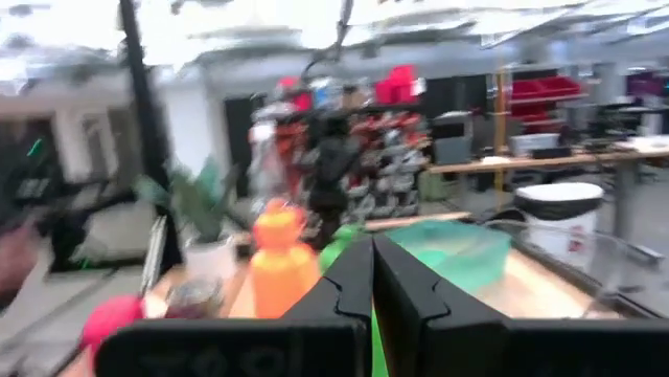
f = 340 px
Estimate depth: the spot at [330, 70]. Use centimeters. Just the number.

393.1

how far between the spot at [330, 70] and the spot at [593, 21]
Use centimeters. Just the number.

330.8

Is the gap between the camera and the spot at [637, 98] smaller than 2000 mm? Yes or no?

No

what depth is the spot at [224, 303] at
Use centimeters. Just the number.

56.4

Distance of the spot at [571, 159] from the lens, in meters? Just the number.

2.264

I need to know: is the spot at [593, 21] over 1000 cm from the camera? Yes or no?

No

